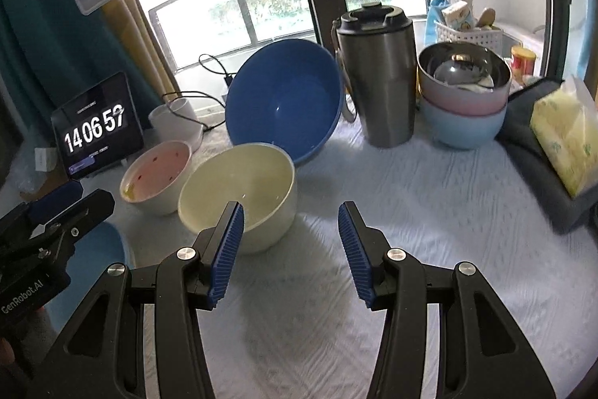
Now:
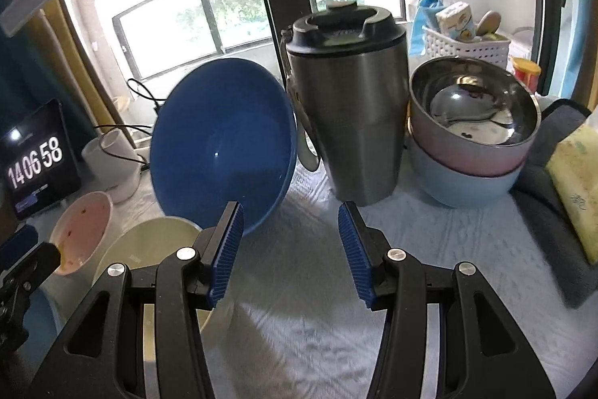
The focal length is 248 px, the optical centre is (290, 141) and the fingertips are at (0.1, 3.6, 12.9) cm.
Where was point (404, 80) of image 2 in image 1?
[412, 53]
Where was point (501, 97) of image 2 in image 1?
[484, 67]
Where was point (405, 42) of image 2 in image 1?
[411, 29]
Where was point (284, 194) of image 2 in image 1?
[329, 137]
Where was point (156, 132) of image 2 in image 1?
[230, 95]
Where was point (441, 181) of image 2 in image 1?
[444, 126]
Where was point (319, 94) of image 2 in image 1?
[359, 61]
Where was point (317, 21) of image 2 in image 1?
[357, 15]
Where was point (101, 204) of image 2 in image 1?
[174, 152]
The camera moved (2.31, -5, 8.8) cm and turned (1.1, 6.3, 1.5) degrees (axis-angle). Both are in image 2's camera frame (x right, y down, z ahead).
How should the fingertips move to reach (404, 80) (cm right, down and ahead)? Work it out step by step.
Match in image 1: (412, 53)
Lens distortion: too large to triangulate
Depth by eye ≈ 15.2 cm
Right of the camera ≈ 7.8 cm
Down from the camera ≈ -4.2 cm
From the fingertips = (right, down, depth) - fingertips = (7.8, -4.2, 15.2) - (0.1, 3.6, 12.9) = (7.7, -7.8, 2.3) cm
Between the fingers? no
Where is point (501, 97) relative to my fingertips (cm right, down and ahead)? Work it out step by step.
Match in image 1: (484, 67)
Lens distortion: too large to triangulate
Depth by eye ≈ 15.0 cm
Right of the camera ≈ 17.9 cm
Down from the camera ≈ -3.7 cm
From the fingertips = (right, down, depth) - fingertips = (17.9, -3.7, 15.0) - (0.1, 3.6, 12.9) = (17.8, -7.3, 2.1) cm
Between the fingers? no
